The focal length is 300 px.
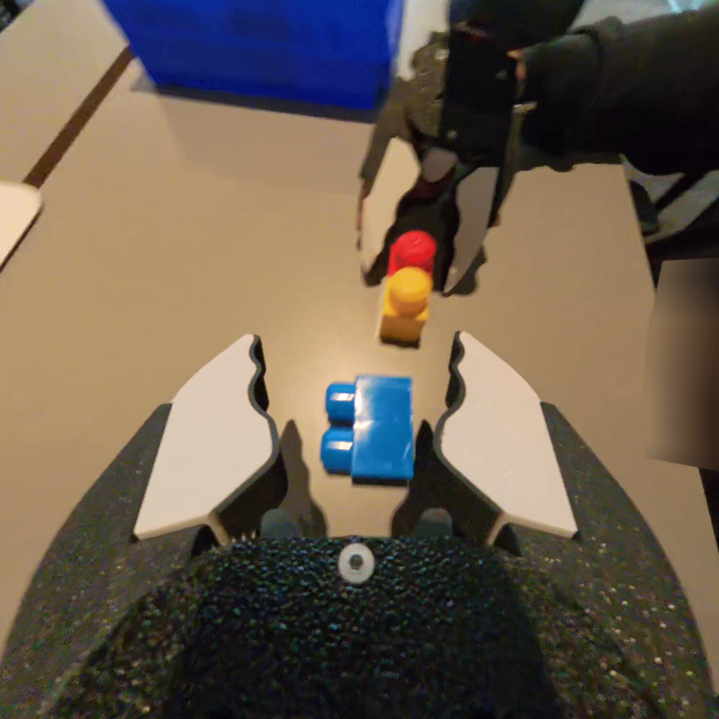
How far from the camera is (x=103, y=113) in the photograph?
331 millimetres

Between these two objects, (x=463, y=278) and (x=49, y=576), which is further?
(x=463, y=278)

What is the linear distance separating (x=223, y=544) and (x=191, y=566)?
14mm

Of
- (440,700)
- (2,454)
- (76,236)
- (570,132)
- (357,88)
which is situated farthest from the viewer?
(357,88)

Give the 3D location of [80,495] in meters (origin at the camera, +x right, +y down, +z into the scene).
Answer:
(-0.181, 0.089, 0.196)

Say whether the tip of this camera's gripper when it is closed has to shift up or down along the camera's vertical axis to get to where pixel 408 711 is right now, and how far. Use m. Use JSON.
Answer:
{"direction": "down", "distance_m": 0.053}

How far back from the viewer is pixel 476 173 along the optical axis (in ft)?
0.706

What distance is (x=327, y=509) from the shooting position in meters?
0.199

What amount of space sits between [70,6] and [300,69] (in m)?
0.378

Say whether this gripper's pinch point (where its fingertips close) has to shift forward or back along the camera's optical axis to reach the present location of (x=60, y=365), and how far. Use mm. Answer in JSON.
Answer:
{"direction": "forward", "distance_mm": 84}

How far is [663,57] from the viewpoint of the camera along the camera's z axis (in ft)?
0.845

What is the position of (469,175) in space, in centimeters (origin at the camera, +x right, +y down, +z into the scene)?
(7.8, -13.2, 21.6)

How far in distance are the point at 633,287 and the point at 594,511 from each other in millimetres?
304

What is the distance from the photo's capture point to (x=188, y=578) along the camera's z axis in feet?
0.157

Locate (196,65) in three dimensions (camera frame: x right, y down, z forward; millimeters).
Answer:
(-177, -319, 327)

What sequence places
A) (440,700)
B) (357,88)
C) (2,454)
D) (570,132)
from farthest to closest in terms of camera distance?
(357,88)
(570,132)
(2,454)
(440,700)

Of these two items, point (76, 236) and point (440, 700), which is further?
point (76, 236)

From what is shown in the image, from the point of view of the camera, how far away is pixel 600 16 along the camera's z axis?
1926mm

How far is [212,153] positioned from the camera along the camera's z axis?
31.6 cm

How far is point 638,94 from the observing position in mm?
271

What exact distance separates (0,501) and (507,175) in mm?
404

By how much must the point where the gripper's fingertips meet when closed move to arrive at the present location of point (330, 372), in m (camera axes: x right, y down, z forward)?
(-0.023, 0.020, 0.090)

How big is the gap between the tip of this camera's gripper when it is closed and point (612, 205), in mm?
338

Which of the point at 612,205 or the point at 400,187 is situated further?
the point at 612,205

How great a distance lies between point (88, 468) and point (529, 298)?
359 millimetres

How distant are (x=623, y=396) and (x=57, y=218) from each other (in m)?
0.509

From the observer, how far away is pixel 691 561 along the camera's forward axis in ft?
0.640
